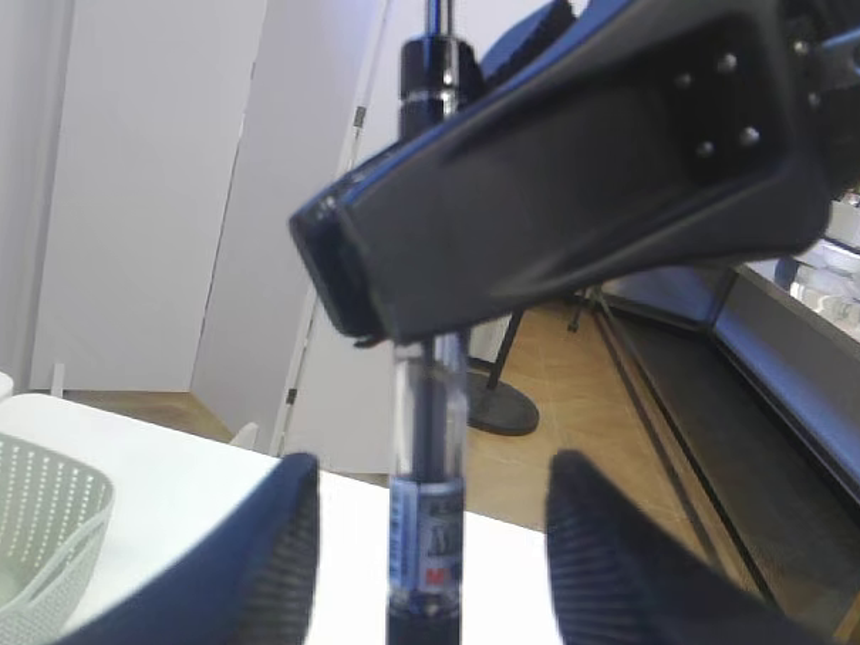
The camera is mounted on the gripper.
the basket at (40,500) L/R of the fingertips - left
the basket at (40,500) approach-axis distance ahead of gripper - 28.8 cm
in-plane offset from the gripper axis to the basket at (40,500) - left 25.6 cm, down 20.7 cm
